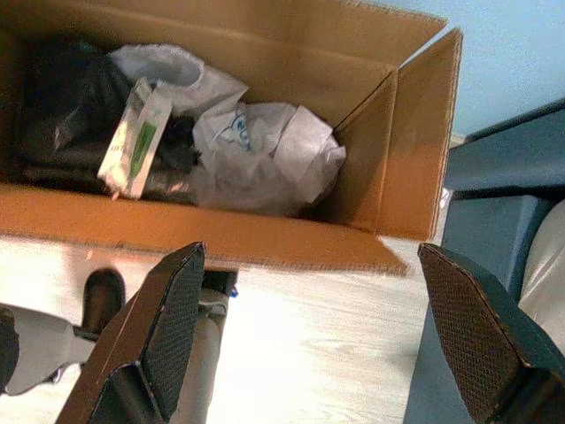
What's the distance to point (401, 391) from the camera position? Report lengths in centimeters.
74.0 cm
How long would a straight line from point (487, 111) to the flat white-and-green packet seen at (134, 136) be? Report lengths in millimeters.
506 mm
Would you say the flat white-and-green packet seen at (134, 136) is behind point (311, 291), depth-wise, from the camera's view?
no
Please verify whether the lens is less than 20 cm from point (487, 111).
no
